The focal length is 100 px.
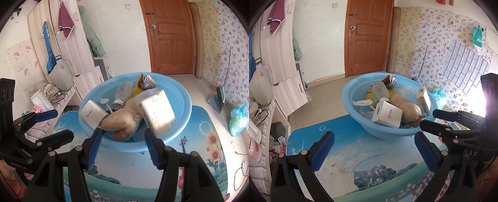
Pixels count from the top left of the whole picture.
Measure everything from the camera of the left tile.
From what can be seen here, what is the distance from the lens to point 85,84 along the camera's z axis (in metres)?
1.019

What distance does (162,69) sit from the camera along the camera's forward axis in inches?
58.36

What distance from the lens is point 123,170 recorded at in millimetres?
166

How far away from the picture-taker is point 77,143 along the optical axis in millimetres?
239

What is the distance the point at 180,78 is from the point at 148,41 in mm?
803

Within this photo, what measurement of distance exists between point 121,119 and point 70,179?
0.334 feet

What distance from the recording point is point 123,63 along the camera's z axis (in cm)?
147.5

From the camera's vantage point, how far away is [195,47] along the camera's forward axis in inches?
41.60

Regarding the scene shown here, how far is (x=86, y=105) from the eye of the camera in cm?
16.3

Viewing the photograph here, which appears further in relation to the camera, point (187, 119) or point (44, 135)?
point (44, 135)

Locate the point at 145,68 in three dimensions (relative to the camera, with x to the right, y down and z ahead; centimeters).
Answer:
(36.9, -62.3, 151.0)

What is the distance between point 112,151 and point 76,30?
0.918 m

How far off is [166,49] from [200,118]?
1.458m

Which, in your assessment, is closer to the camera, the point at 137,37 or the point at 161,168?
the point at 161,168

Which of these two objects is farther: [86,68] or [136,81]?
[86,68]

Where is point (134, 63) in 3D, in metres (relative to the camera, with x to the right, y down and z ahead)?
(0.182, -0.683, 1.469)

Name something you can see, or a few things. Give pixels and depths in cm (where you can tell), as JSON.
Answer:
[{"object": "white charger block", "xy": [91, 114], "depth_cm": 15.8}, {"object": "light blue basin", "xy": [184, 99], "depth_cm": 16.4}, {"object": "clear bottle", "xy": [123, 93]}, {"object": "dustpan", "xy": [217, 102]}, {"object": "wardrobe", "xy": [65, 51], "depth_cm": 71.0}, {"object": "blue plastic bag", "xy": [238, 121]}]

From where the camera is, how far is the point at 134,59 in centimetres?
142.3
